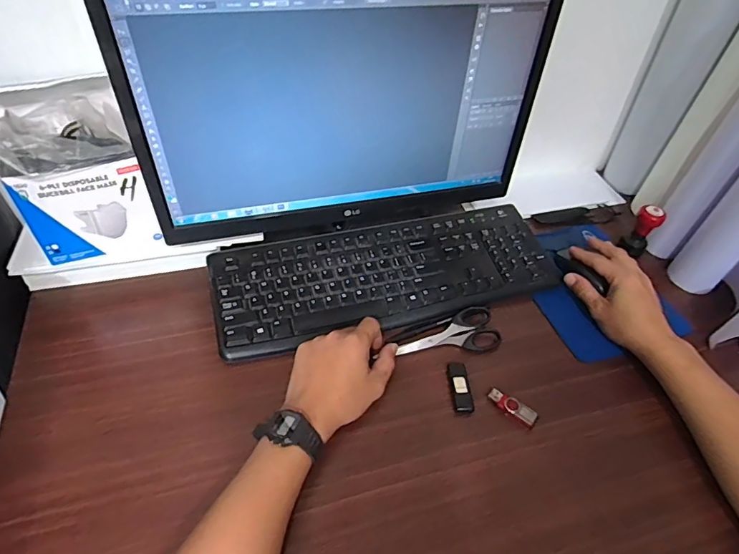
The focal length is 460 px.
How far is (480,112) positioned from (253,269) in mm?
333

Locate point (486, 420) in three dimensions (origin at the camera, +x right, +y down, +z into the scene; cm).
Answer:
(12.5, 15.3, 49.2)

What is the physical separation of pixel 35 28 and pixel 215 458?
453 millimetres

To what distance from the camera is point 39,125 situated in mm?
488

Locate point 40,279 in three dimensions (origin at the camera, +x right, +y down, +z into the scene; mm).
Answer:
(-410, 3, 575)

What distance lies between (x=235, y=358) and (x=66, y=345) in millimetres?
201

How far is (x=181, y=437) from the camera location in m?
0.466

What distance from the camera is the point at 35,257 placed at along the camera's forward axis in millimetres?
545

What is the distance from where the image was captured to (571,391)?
1.701 feet

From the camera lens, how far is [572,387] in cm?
52.3

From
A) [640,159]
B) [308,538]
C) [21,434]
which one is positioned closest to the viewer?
[308,538]

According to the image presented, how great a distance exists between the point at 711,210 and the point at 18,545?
84.5cm

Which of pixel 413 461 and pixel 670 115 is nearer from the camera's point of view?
pixel 413 461

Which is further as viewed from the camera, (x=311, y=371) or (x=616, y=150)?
(x=616, y=150)

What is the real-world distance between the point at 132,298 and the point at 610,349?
60.9 centimetres

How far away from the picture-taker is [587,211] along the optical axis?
758 millimetres

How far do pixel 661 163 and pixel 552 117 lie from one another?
0.781 ft

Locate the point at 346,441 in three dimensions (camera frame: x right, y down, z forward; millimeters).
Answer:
(-23, 169, 473)

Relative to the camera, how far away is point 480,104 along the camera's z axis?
1.747 feet

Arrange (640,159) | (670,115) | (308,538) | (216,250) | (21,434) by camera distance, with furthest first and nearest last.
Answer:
(640,159), (670,115), (216,250), (21,434), (308,538)

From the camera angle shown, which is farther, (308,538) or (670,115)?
(670,115)

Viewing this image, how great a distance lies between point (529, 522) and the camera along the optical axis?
1.370ft

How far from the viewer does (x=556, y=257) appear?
0.667 m
